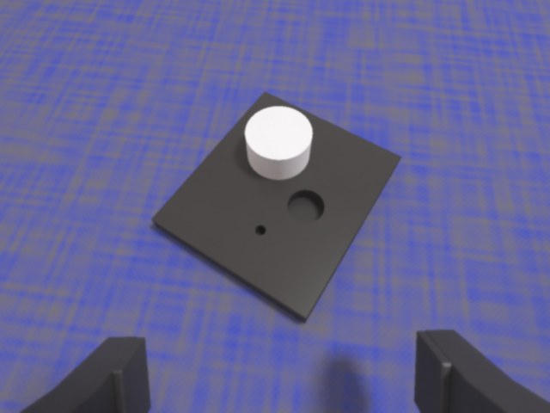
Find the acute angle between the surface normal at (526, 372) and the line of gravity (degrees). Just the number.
0
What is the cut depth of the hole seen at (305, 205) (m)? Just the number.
0.007
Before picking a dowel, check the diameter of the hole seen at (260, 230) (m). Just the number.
0.005
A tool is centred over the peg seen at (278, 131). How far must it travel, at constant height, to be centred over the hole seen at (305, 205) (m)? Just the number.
0.031
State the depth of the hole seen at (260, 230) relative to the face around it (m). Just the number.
0.007
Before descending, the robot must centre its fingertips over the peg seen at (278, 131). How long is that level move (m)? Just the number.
0.098
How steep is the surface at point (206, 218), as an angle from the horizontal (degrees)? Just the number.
0
